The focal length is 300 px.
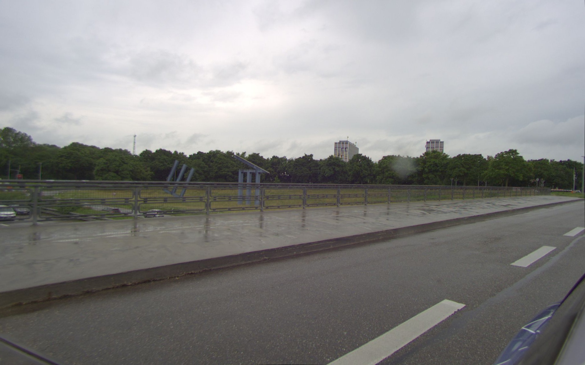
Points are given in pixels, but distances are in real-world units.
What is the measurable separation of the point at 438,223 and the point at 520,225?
357 centimetres

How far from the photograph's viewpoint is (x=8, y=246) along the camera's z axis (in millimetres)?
5233

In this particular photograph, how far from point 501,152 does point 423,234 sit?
8093 centimetres

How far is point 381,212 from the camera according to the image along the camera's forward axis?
493 inches

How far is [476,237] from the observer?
8.83 m

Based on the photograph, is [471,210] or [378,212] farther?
[471,210]

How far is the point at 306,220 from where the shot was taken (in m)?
9.54

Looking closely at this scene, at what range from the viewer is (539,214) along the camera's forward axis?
1623cm

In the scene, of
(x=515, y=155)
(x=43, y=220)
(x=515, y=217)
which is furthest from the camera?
(x=515, y=155)

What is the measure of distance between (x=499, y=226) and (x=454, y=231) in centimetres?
259

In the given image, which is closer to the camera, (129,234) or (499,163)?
(129,234)

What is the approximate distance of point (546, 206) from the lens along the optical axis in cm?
2206

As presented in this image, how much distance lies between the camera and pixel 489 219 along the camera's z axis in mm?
13670

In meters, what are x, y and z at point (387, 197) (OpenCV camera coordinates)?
(5.53, 1.00, 16.88)

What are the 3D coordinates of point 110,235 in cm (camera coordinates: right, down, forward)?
(-377, 116, 642)

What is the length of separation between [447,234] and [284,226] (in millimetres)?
4963

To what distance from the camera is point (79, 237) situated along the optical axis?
20.1 feet

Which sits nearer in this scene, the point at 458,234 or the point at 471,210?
the point at 458,234

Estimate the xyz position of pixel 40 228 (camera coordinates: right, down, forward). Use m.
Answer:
(-5.61, 1.09, 6.84)

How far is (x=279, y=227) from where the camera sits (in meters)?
8.36

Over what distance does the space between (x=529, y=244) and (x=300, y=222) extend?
602cm

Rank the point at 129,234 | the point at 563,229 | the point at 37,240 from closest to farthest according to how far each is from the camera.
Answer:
1. the point at 37,240
2. the point at 129,234
3. the point at 563,229

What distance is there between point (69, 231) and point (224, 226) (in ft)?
11.2
